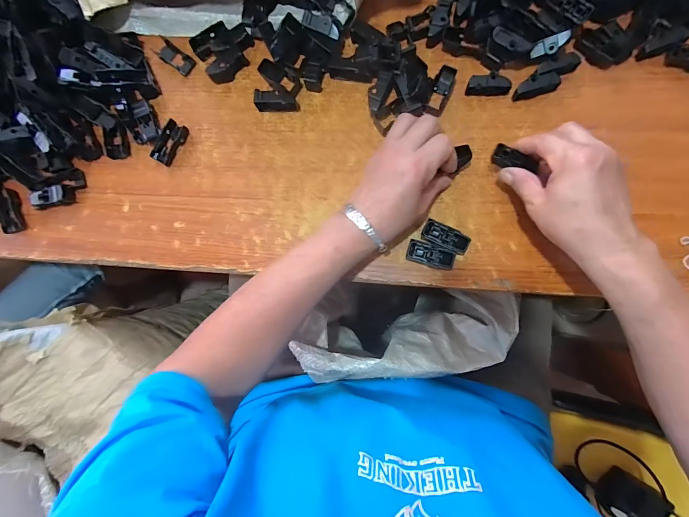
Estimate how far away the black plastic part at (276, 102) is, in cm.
39.3
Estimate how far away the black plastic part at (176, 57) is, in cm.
42.0
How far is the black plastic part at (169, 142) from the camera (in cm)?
41.1
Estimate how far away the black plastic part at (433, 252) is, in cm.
35.8
